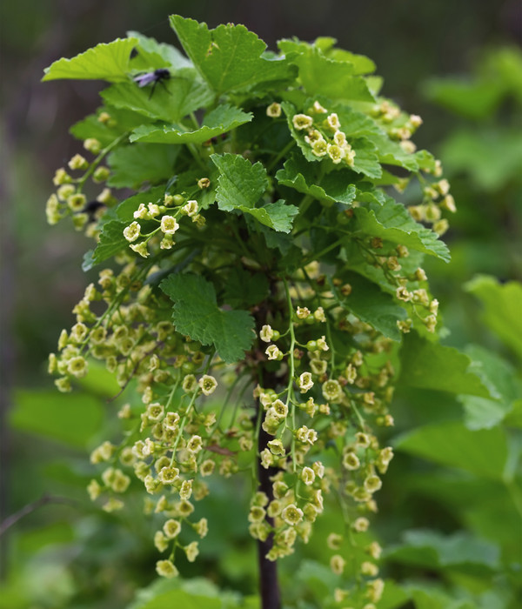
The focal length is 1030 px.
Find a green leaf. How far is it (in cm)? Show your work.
Position in the image: (198, 135)
Edge pixels: (130, 140), (251, 116)
Apparent size = √((251 - 130)² + (140 - 116)²) = 123 px
Real size ≈ 2.6 cm
Distance = focal length · real size / apparent size = 1030 · 2.6 / 123 = 21.8 cm
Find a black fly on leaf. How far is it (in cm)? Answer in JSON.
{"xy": [153, 79], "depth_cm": 23.1}
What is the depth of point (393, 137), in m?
0.248
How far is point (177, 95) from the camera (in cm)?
23.6
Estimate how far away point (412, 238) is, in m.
0.219
